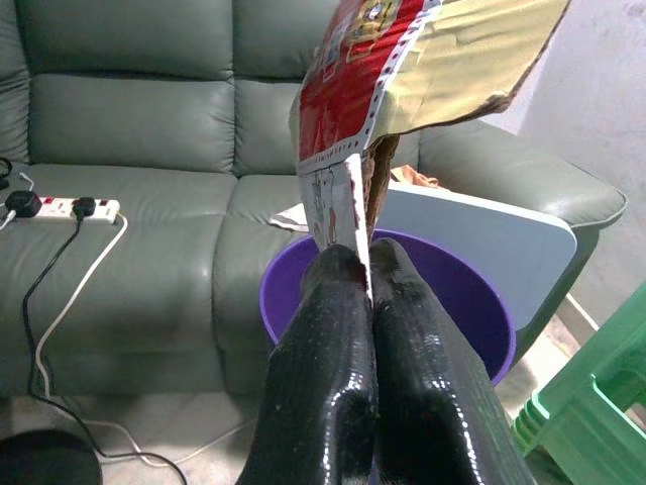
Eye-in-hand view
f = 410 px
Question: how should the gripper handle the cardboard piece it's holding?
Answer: Pinch it firmly but not too hard, since cardboard creases and tears easily.

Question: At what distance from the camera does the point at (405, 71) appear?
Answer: Maybe 3.8 inches.

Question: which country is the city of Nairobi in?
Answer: Kenya

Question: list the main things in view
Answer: sofa, cardboard, round bin, power strip, cables, folding-table-like panel, plastic stool or crate

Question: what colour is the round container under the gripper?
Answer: purple

